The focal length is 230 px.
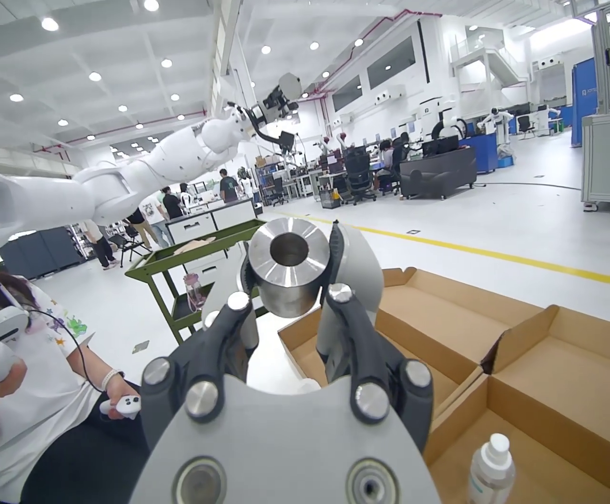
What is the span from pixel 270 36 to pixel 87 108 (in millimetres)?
4481

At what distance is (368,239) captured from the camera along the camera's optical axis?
2569 mm

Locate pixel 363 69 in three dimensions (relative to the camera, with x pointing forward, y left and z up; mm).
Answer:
(5889, -1755, 4604)

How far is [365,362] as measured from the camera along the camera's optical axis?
0.216ft

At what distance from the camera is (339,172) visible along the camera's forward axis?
179.37 inches

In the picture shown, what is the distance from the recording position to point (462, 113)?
14.842ft

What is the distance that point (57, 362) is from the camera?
55.3 centimetres

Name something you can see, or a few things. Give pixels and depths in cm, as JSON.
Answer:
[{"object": "small white bottle", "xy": [493, 465], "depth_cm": 17.4}, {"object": "green cart", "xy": [190, 258], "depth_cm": 107.5}, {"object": "cylinder", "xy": [286, 291], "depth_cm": 10.6}]

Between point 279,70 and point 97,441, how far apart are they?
7082 mm

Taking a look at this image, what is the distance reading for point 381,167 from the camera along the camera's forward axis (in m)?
4.39

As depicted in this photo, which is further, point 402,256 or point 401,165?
point 401,165

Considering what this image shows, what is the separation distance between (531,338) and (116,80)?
21.941ft

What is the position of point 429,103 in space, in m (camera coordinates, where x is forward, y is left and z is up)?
(3.180, -1.919, 2.011)

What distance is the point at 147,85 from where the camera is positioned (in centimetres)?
488.4

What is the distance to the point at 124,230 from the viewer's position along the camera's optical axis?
4.68 m

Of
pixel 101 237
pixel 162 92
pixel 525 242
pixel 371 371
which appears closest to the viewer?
pixel 371 371

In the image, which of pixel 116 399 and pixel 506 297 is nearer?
pixel 506 297

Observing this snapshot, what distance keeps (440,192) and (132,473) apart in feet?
12.25
